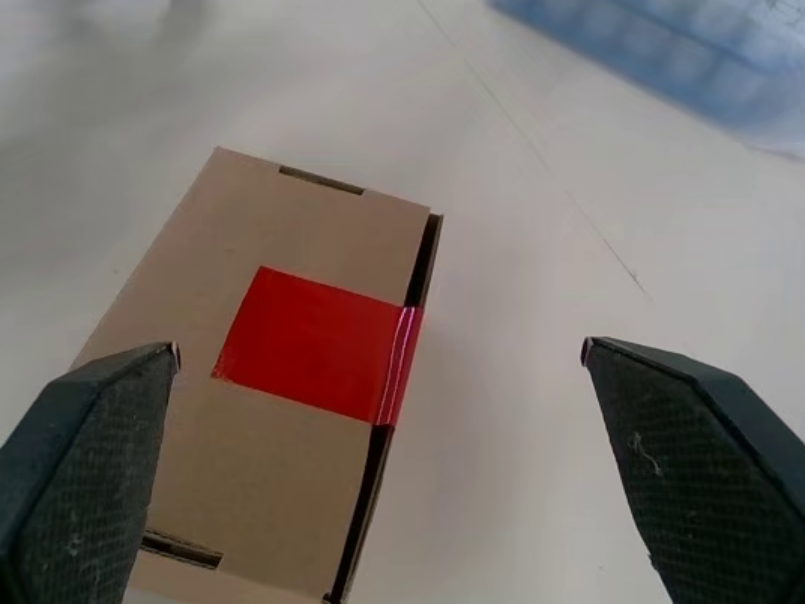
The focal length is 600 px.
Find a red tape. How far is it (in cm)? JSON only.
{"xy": [316, 344], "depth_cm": 18.2}
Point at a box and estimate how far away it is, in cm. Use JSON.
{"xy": [287, 460], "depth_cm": 15.8}
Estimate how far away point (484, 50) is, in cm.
42.7
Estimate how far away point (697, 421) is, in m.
0.071
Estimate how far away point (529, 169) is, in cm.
35.6
